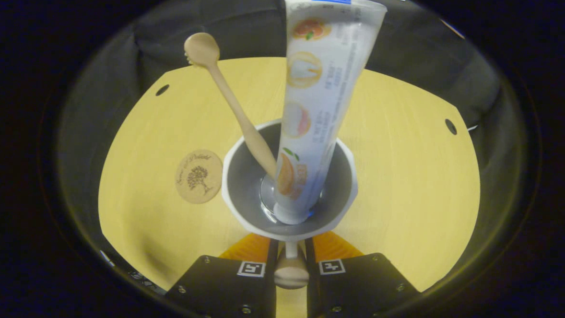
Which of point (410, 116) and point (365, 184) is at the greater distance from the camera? point (410, 116)
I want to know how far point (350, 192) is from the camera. 7 centimeters
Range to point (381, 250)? 15 centimeters
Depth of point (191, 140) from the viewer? 25 centimeters
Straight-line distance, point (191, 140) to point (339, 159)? 27 centimeters
